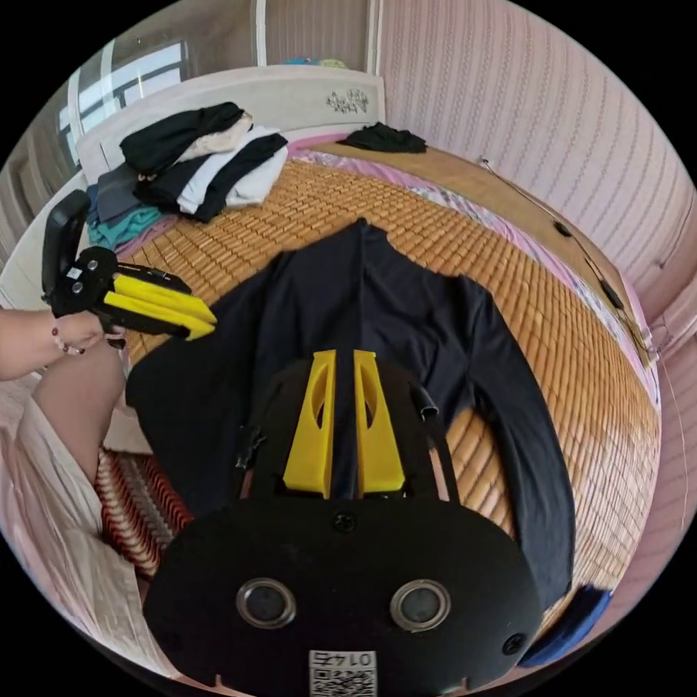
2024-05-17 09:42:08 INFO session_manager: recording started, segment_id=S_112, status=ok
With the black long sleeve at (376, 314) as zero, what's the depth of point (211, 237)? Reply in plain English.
0.109 m, approximately.

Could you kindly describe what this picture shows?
The picture shows a dark long-sleeved garment spread on a mat-covered bed, with two grippers positioned over it and a pile of clothing near the headboard.

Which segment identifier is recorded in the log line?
The segment identifier recorded in the log line is S_112.

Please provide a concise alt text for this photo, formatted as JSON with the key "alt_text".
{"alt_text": "Fisheye view of a dark long-sleeved garment laid out on a bed, with hand-held grippers in view and a pile of clothes behind."}

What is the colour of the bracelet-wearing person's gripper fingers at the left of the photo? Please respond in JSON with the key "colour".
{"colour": "yellow"}

